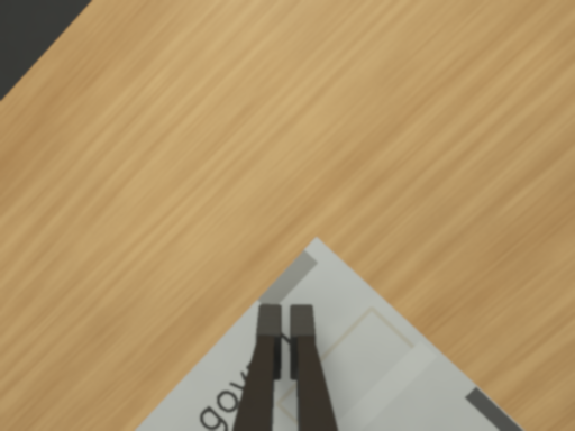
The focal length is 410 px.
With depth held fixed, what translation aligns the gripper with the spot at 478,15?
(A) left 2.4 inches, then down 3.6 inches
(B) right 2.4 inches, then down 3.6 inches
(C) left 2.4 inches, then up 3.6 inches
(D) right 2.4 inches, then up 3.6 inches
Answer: D
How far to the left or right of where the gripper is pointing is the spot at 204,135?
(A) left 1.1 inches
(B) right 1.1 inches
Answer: A
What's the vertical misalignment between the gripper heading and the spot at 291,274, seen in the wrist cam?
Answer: Up 0.5 inches.
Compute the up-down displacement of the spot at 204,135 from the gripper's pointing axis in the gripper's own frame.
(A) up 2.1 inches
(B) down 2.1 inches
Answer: A
